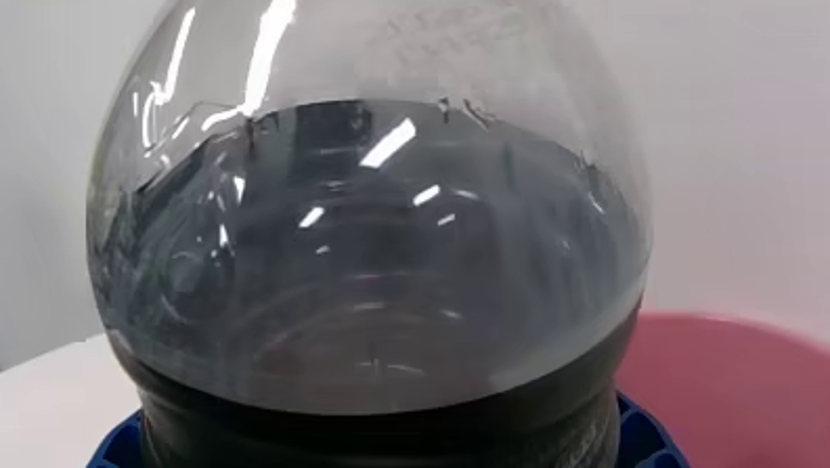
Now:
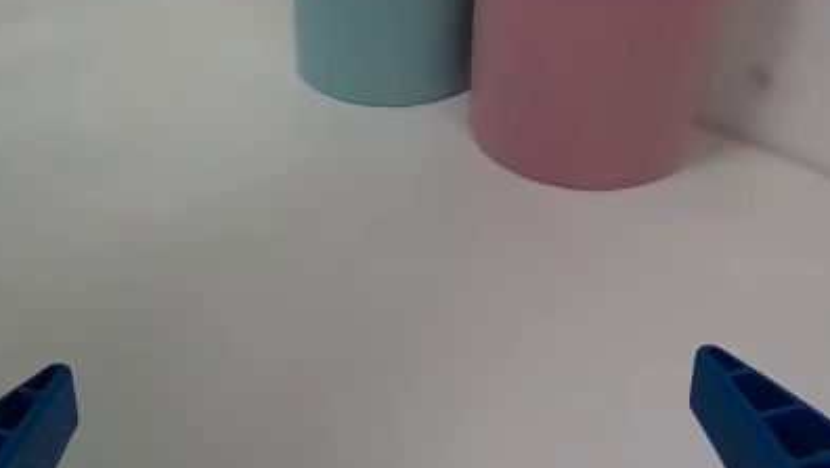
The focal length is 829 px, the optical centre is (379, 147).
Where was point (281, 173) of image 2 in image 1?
out of view
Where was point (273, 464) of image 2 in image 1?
out of view
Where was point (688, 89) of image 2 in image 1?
out of view
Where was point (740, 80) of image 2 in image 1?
out of view
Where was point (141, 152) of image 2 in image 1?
out of view
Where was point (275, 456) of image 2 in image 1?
out of view
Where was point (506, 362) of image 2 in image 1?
out of view
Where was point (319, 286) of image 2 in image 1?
out of view
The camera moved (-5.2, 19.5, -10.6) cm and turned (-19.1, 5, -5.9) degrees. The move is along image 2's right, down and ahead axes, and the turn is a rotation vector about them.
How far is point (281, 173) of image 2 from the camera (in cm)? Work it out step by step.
Same point in image 1: out of view, so can't triangulate
Estimated depth ≈ 53.9 cm
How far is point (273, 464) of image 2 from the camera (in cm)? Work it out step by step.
Same point in image 1: out of view, so can't triangulate
Estimated depth ≈ 35.2 cm
